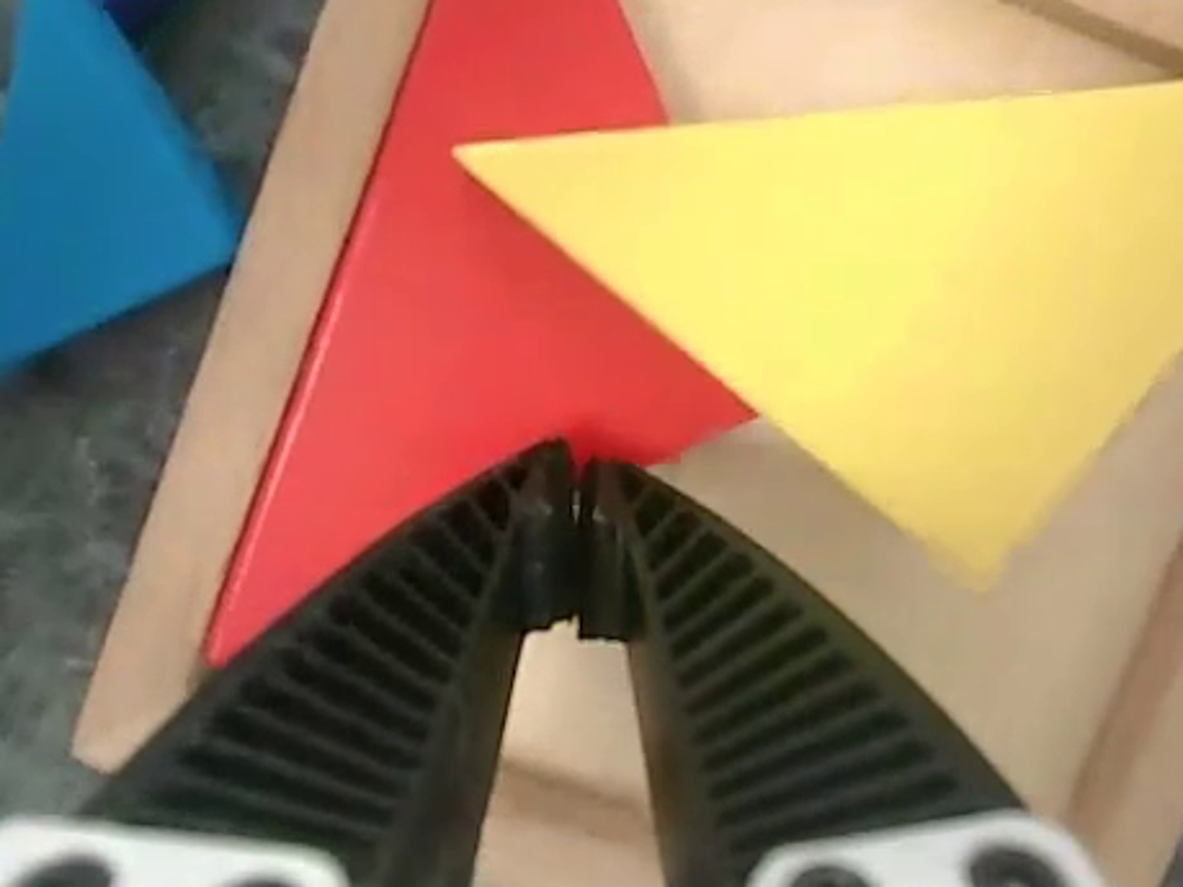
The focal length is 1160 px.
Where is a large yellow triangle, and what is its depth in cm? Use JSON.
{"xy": [944, 292], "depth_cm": 13.0}
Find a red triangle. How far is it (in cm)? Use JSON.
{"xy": [465, 349], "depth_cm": 12.9}
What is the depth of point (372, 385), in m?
0.128
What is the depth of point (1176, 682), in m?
0.143
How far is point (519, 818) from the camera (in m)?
0.136
